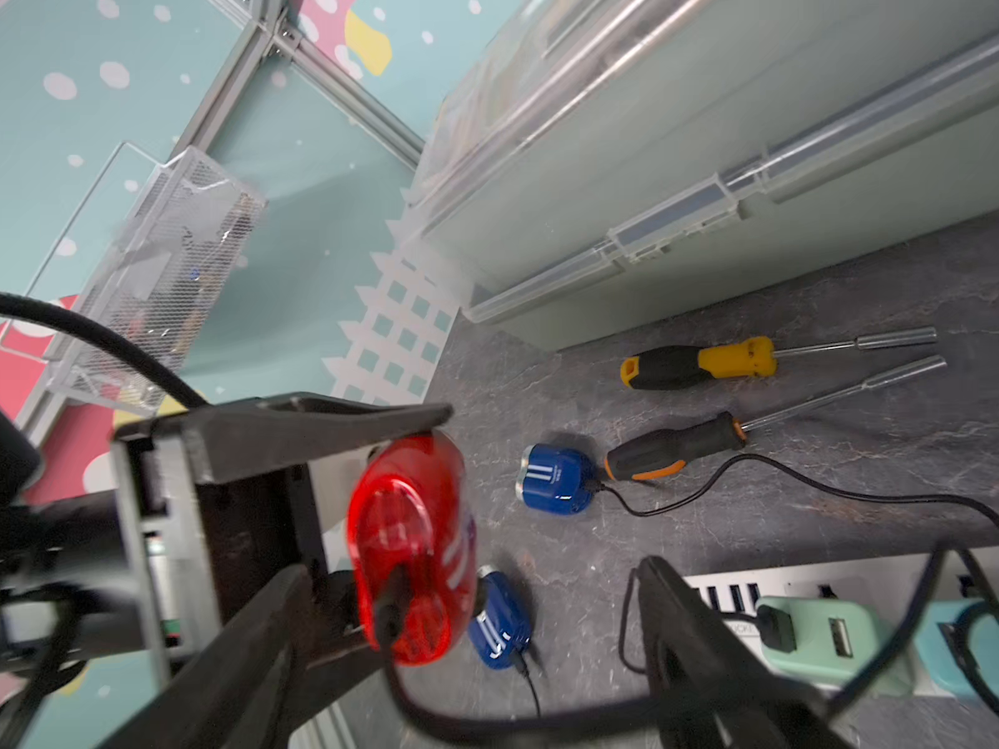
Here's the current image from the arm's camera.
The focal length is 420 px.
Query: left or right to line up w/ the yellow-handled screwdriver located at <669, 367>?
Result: For the yellow-handled screwdriver located at <669, 367>, it's right.
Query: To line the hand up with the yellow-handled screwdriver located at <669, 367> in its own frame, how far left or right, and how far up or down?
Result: Move 0.152 m right and 0.060 m down.
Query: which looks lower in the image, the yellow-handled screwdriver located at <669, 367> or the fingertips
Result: In the image, the fingertips appear lower than the yellow-handled screwdriver located at <669, 367>.
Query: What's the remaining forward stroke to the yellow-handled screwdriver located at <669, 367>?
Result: Close to 0.227 m.
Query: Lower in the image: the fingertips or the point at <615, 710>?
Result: The point at <615, 710> is lower in the image.
